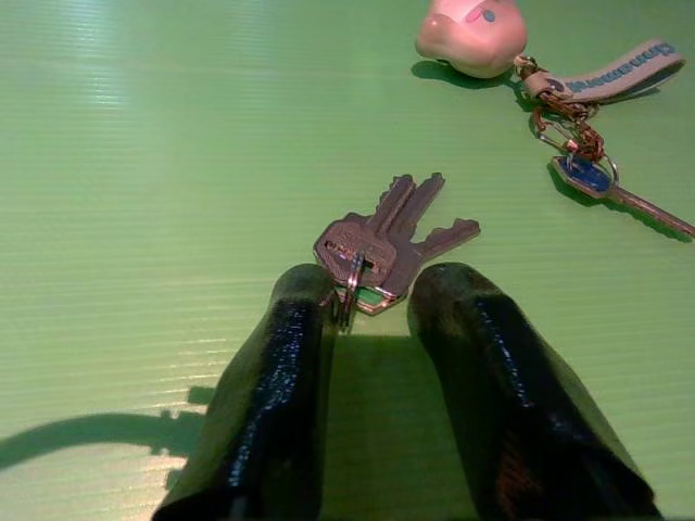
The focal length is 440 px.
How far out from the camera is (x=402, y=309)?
0.369 ft

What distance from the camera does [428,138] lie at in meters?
0.15

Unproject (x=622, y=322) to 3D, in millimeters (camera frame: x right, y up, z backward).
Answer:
(74, -18, -118)

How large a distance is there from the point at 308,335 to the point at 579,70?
0.613 ft

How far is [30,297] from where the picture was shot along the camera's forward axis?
4.09 inches

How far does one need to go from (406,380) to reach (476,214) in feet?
0.20

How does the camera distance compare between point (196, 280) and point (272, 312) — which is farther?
point (196, 280)

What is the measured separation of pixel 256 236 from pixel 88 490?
0.220ft

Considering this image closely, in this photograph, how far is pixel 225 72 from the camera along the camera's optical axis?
163 millimetres

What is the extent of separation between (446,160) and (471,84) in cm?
5.0

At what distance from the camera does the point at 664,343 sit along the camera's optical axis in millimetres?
115

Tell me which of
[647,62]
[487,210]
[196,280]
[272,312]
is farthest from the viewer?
[647,62]

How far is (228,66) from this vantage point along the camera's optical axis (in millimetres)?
166

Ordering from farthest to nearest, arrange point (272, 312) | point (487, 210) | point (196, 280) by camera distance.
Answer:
point (487, 210)
point (196, 280)
point (272, 312)

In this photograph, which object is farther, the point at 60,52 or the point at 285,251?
the point at 60,52

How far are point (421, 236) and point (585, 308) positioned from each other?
0.160 ft

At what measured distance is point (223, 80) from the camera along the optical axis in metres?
0.16

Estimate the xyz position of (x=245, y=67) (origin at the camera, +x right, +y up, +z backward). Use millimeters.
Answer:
(-39, 72, -166)

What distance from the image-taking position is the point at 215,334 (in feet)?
0.34

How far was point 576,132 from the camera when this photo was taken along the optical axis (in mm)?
163

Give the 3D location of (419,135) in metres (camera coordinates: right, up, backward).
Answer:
(0.025, 0.043, -0.155)

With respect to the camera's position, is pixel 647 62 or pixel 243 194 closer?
pixel 243 194

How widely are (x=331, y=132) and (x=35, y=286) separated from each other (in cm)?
9.6
